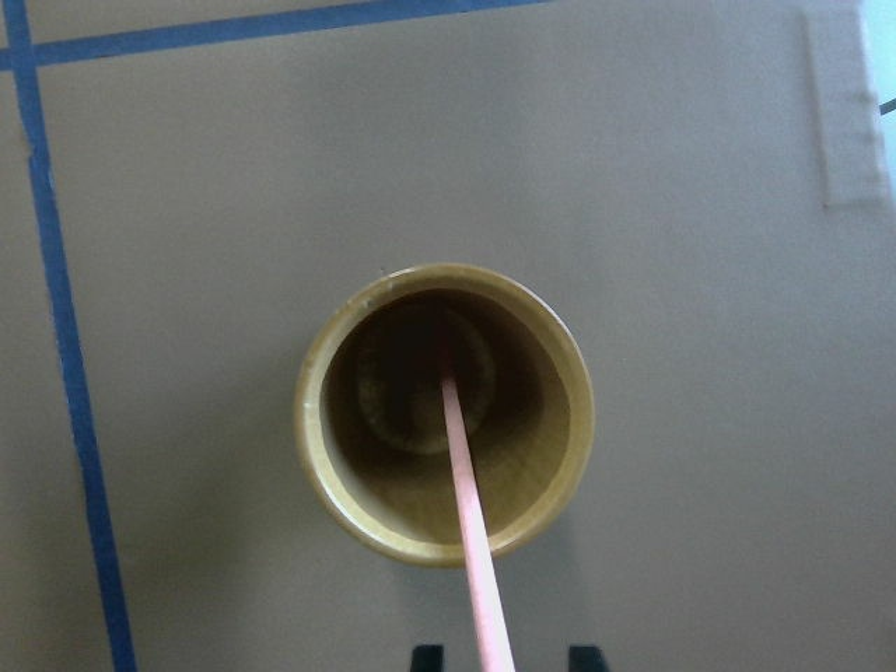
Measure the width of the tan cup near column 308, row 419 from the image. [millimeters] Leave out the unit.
81

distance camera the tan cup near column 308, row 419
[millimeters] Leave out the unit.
173

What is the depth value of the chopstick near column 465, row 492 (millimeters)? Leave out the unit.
185

